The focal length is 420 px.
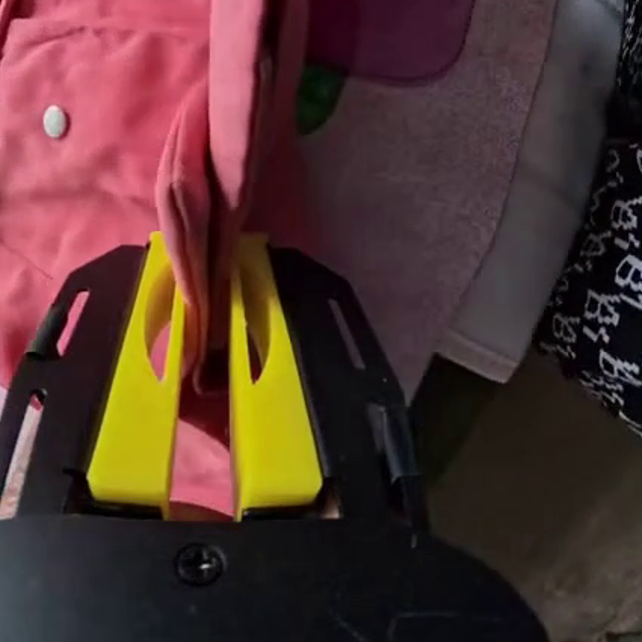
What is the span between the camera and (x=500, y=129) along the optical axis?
32.9cm

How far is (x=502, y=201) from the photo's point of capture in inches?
13.65

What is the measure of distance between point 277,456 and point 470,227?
32.4 centimetres

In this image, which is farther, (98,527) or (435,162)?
(435,162)

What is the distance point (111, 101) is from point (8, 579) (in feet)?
1.288

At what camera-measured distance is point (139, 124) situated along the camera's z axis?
0.322 meters

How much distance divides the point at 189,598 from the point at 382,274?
328mm

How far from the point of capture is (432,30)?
1.002 ft

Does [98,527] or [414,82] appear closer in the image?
[98,527]

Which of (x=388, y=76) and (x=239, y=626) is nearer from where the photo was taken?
(x=239, y=626)

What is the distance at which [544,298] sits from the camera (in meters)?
0.373

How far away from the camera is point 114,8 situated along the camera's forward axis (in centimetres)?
30.3

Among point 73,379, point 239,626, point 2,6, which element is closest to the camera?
point 239,626

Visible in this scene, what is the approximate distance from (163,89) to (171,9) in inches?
3.37

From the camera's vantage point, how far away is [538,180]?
0.344 meters

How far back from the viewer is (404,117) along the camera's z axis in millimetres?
328

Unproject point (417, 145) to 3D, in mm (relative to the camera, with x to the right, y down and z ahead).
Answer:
(86, -138, 334)

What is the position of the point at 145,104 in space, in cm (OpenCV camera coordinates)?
(-14.8, -19.1, 31.8)

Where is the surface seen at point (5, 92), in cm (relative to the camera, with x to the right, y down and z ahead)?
(-32.9, -24.3, 32.0)

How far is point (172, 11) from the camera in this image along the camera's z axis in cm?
30.4

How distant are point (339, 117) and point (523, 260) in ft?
0.662

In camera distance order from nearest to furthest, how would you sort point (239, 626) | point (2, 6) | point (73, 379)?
point (239, 626) < point (73, 379) < point (2, 6)

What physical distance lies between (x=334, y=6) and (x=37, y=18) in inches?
12.42
